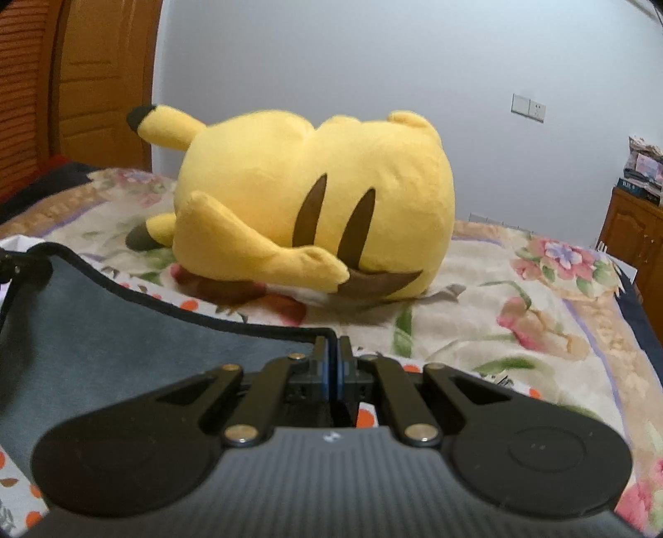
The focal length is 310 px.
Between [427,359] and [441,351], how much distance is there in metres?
0.019

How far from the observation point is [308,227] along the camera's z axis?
1.119 feet

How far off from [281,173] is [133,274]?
0.250 metres

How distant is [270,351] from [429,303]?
11.30 inches

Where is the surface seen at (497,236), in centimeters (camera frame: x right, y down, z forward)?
(35.6, -7.7, 59.7)

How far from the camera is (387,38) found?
40.81 inches

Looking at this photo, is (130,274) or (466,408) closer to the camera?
(466,408)

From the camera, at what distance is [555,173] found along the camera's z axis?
109.9 centimetres

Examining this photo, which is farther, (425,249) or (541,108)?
(541,108)

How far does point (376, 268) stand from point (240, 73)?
1431mm

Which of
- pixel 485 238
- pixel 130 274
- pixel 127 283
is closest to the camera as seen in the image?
pixel 127 283

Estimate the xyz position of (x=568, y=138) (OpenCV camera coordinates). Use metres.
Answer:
(1.084, -0.616, 1.004)

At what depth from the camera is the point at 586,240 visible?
1.176m

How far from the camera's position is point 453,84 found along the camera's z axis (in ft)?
3.505

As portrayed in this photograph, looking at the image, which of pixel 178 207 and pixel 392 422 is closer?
pixel 392 422

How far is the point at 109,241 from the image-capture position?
451 mm

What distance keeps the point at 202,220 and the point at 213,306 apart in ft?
0.311

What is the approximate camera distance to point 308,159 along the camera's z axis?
34.3 cm

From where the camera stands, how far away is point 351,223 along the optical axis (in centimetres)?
32.1

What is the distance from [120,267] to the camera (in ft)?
1.235

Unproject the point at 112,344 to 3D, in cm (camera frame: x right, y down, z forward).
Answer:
(-13.9, 4.6, 15.4)

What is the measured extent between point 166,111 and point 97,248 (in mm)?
268

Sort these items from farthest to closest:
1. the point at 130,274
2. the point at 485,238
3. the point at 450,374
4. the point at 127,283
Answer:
1. the point at 485,238
2. the point at 130,274
3. the point at 127,283
4. the point at 450,374
